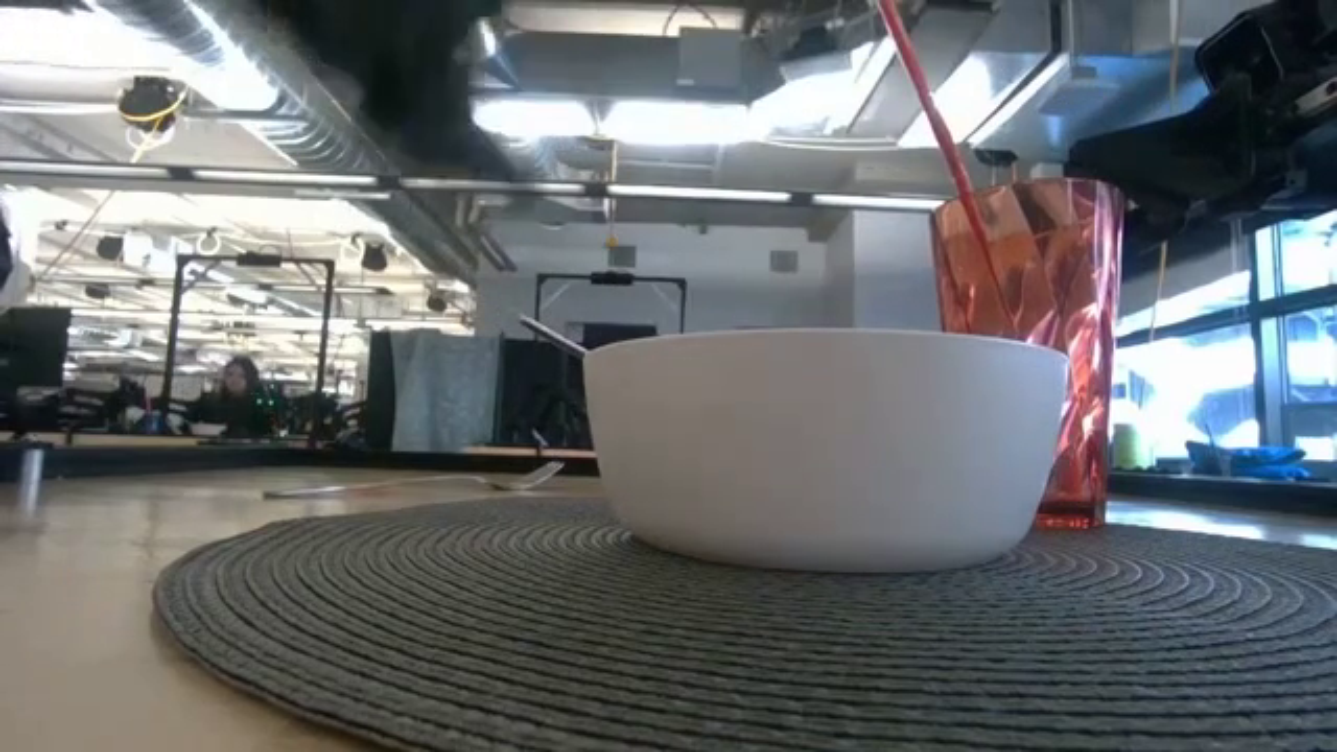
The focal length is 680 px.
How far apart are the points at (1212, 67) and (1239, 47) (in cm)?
2.1
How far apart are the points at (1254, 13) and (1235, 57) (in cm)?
2.7
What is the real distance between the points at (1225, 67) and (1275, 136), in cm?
8.3
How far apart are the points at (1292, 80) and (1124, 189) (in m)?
0.087
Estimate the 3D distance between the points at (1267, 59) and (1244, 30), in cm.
2.2
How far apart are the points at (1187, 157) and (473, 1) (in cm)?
39.8
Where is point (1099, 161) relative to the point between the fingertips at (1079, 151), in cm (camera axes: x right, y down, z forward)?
0.8, 0.8, -0.6
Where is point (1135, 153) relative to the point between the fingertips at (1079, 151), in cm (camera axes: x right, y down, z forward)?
2.2, 0.6, -1.5
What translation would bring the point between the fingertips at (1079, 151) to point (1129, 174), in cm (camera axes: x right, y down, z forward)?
2.4, 1.5, -0.7
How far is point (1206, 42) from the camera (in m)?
0.403
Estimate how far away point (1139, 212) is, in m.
0.469
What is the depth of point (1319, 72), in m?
0.359
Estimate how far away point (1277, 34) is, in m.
0.366
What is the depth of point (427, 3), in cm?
34.5
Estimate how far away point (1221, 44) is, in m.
0.397
